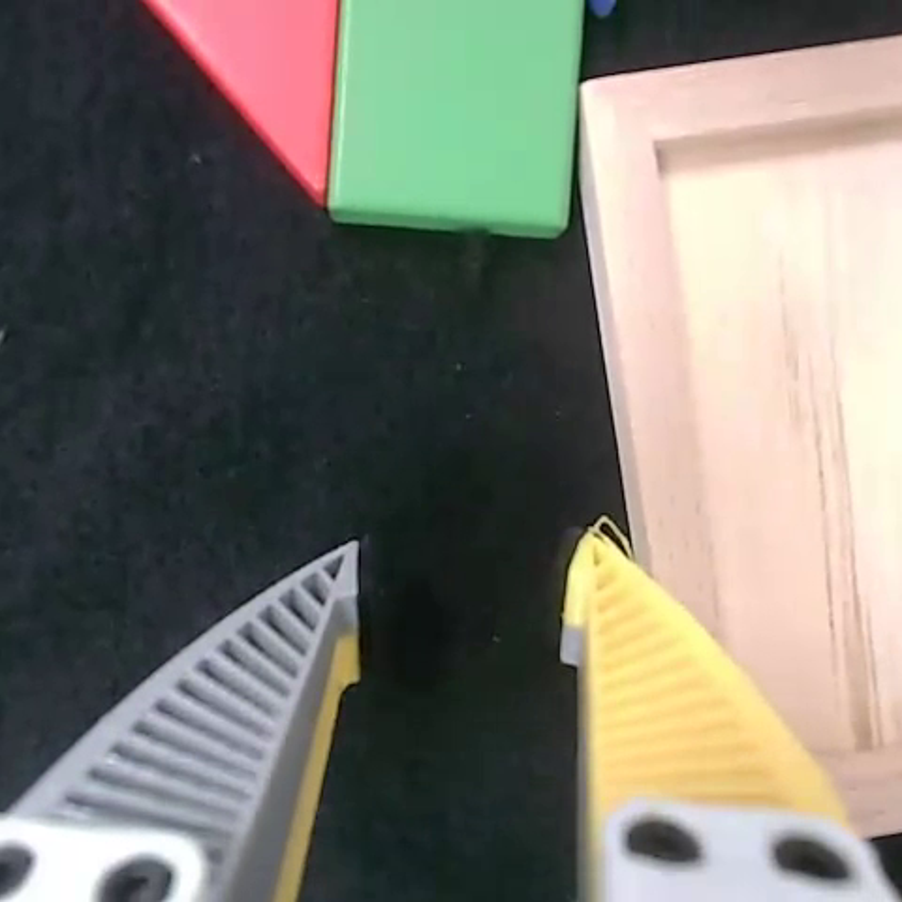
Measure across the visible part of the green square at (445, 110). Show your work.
Real size: about 3.4 cm
Edge pixels: (334, 103), (574, 119)
Size in pixels = sqrt((574 - 334)^2 + (119 - 103)^2) = 241 px
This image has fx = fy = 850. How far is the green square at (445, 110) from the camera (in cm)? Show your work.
Distance = focal length * real size / size in pixels = 850 * 3.4 / 241 = 12.0 cm
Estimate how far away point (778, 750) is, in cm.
8.8
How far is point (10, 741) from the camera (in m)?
0.129
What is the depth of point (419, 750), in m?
0.134
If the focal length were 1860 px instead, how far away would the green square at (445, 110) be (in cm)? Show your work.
Distance = focal length * real size / size in pixels = 1860 * 3.4 / 241 = 26.2 cm
